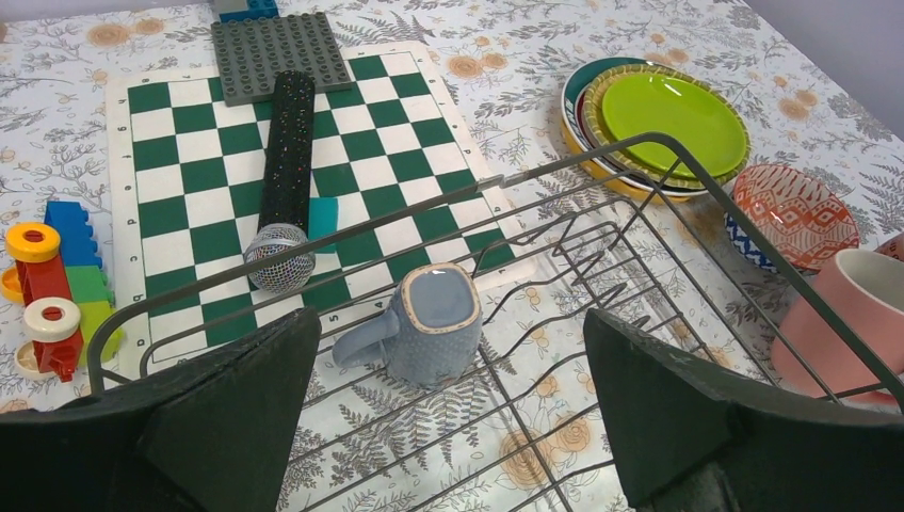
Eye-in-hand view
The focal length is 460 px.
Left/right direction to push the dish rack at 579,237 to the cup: left.
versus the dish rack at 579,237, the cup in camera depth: closer
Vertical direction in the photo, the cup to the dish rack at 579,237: up.
